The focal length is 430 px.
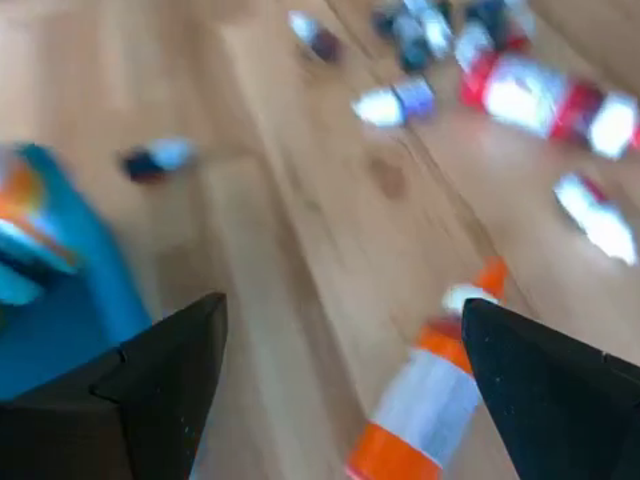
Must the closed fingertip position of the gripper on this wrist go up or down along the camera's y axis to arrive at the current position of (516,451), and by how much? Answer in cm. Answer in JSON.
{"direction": "down", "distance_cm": 2.2}

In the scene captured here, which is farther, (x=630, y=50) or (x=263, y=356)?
(x=630, y=50)

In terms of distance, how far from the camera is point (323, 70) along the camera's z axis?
12.73 inches

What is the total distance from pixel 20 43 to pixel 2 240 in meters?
0.274

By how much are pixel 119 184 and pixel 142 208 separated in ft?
0.099

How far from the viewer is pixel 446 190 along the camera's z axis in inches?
10.22

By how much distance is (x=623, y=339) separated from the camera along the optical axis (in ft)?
0.678

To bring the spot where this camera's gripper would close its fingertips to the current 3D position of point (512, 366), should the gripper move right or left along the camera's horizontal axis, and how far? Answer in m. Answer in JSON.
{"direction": "right", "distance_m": 0.030}

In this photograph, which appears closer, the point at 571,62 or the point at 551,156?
the point at 551,156

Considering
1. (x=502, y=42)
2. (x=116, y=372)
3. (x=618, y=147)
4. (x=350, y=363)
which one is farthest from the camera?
(x=502, y=42)

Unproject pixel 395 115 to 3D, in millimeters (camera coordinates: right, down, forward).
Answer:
(49, -81, 281)

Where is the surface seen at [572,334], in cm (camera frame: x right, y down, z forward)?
(12.4, 4.6, 21.1)

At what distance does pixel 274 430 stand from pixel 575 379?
167 millimetres

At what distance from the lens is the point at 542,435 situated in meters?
0.078

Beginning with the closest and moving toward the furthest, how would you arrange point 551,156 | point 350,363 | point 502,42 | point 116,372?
point 116,372
point 350,363
point 551,156
point 502,42

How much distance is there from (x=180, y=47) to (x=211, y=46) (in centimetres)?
2.7

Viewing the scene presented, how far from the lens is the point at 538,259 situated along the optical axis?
0.759 feet

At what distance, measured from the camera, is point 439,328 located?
19.0 centimetres

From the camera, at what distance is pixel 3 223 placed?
21.0 cm

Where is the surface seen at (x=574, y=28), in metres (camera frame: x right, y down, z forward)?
(0.183, -0.152, 0.311)

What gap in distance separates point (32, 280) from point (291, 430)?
176 mm

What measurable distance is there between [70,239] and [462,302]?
0.205m

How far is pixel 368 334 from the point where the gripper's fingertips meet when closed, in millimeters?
119

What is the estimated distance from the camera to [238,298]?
0.796ft

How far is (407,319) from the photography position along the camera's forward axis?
225 millimetres

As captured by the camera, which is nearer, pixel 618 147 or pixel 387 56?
pixel 618 147

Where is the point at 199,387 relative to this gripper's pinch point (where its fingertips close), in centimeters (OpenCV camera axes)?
(-3.3, 1.0, -2.3)
